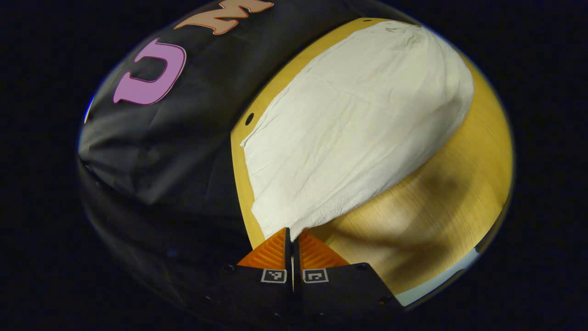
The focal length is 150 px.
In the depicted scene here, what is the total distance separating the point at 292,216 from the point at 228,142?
0.483 meters

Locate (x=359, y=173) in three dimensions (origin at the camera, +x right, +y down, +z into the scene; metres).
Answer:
(0.070, 0.007, 0.145)

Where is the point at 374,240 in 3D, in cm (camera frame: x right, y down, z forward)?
(8.4, 8.6, 12.1)

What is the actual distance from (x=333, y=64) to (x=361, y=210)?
0.325 meters

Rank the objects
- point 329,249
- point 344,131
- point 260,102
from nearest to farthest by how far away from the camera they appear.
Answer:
1. point 329,249
2. point 344,131
3. point 260,102

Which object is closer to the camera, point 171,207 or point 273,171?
point 273,171

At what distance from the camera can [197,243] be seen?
39.9cm

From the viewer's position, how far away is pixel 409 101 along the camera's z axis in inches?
4.59

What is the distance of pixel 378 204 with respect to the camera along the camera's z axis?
0.132 metres

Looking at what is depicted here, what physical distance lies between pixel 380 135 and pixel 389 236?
12.3 cm

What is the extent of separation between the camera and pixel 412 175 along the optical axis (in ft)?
0.374

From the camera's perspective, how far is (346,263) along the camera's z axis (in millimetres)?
76

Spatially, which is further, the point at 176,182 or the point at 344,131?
the point at 176,182

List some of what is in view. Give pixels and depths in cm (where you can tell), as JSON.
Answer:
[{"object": "black cloth wall", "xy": [174, 138], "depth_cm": 37.3}, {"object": "off-white trousers", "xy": [353, 133], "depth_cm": 16.6}, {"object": "wooden table", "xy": [436, 220]}]

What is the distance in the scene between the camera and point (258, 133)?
362 mm

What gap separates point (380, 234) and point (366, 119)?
0.151 metres

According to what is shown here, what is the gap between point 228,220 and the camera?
1.892ft

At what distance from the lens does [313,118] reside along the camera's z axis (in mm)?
229
